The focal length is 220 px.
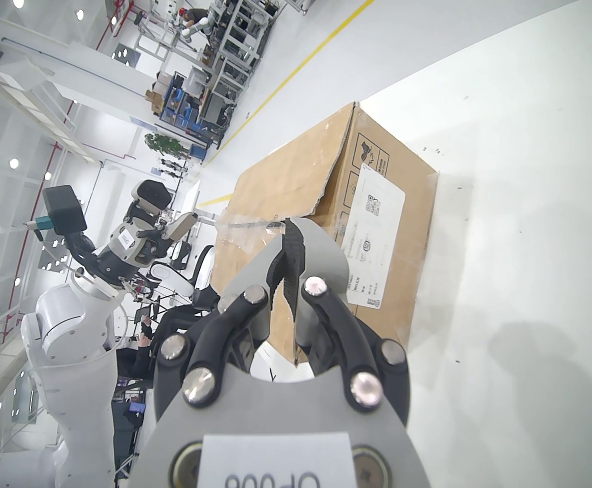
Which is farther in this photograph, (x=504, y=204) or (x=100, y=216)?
(x=100, y=216)

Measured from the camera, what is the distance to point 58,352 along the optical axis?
27.4cm

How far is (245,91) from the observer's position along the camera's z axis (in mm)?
4497

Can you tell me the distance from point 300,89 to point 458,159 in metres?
2.458

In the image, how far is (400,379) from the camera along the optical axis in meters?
0.062

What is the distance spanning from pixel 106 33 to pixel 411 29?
24.040 ft

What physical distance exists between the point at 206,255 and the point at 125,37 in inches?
248.85

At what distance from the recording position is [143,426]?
3969 mm

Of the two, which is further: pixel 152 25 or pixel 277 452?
pixel 152 25

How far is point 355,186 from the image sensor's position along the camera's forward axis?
0.195 metres

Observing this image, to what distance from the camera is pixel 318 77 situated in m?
2.002

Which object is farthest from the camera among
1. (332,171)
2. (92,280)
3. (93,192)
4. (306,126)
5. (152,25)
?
(93,192)

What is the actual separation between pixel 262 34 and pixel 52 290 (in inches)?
217.42

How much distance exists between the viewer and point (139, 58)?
493.8cm

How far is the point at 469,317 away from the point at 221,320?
10.03 inches

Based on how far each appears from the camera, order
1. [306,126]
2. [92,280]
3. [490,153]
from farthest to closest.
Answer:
[306,126] → [92,280] → [490,153]

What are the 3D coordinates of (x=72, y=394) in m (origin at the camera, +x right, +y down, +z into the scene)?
(-0.310, 0.231, 0.301)

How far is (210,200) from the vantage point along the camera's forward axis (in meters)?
4.504

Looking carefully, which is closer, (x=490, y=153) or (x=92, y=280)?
(x=490, y=153)

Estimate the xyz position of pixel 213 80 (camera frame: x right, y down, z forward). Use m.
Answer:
(-1.541, -3.405, 4.683)

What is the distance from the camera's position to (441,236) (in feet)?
0.831

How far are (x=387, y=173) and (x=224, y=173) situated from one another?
4.172m

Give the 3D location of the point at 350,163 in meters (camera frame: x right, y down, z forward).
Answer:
(0.057, -0.064, 0.191)
